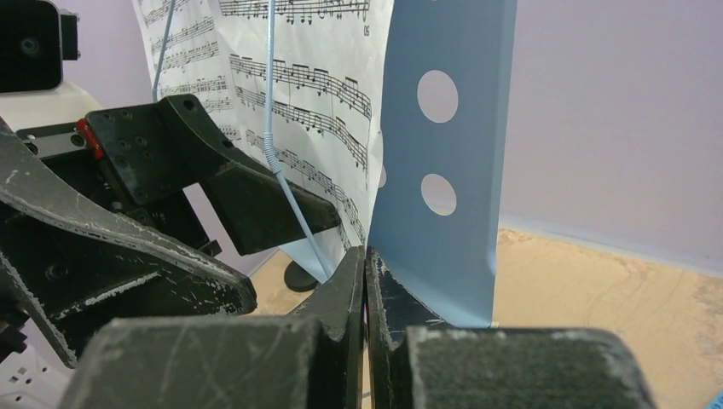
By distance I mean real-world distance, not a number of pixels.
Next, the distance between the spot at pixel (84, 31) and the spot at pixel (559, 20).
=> About 31 in apart.
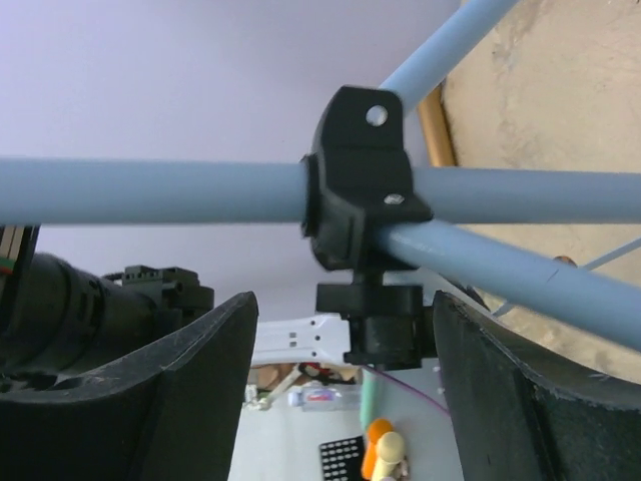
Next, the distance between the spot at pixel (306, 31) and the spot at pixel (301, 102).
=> About 4 in apart.
